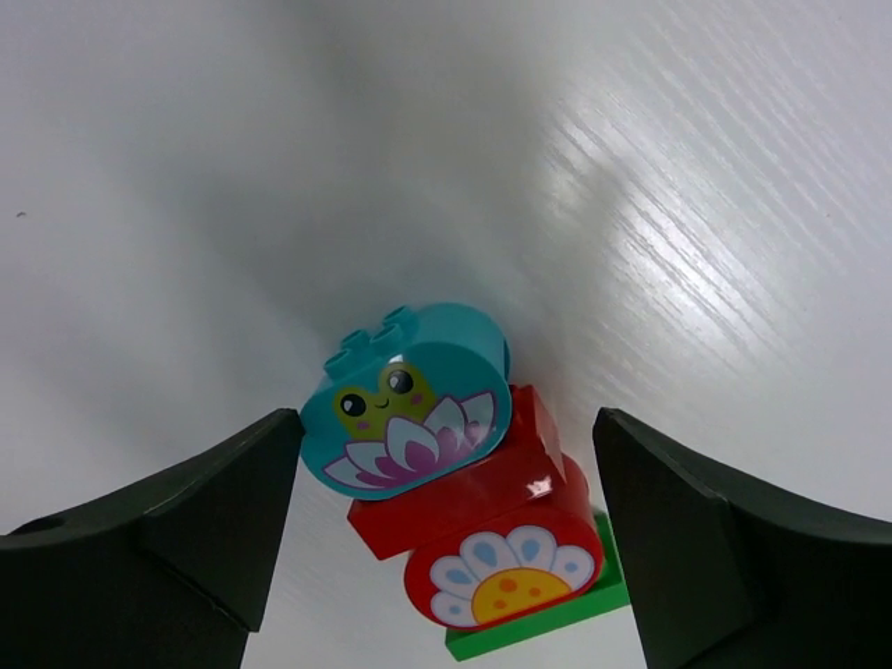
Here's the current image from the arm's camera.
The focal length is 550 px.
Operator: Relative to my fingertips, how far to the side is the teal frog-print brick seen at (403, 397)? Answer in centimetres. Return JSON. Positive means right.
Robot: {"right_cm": -1.1}
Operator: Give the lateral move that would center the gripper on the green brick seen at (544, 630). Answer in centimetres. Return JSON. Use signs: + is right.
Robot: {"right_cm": 3.0}
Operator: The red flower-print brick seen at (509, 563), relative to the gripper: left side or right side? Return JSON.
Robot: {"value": "right"}
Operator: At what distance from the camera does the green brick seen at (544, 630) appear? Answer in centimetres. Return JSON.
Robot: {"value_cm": 17.3}
